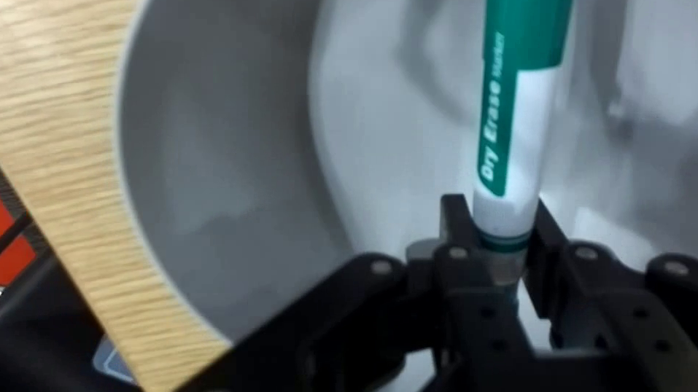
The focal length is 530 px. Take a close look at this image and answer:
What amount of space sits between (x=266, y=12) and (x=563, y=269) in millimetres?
116

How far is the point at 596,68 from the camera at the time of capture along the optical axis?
0.180 meters

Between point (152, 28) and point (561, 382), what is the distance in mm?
114

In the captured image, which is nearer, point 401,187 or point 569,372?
point 569,372

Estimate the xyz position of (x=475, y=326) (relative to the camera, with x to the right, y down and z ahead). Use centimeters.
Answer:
(2.2, 2.3, 9.3)

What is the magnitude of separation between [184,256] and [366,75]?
0.088 metres

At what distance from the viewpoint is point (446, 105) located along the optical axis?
19.8cm

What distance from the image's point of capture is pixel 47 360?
0.641m

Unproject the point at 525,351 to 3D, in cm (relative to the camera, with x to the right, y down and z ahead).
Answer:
(2.9, 2.5, 8.7)

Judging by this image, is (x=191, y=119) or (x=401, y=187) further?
(x=401, y=187)

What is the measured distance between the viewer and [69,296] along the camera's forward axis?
1.989ft

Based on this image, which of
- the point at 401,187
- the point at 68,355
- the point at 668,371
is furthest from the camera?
the point at 68,355

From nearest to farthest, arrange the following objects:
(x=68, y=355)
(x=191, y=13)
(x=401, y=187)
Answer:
(x=191, y=13), (x=401, y=187), (x=68, y=355)

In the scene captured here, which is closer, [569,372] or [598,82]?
[569,372]

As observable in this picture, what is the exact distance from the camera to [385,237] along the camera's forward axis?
225mm

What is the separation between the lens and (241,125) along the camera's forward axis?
183mm

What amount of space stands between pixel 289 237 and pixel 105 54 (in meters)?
0.092

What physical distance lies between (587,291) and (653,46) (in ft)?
0.302

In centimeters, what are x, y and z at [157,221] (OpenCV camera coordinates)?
(-5.4, 0.7, 15.6)

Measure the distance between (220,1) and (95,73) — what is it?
0.078 metres

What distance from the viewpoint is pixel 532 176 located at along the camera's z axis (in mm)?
128

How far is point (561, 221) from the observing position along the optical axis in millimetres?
201

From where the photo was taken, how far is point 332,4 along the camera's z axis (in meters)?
0.181
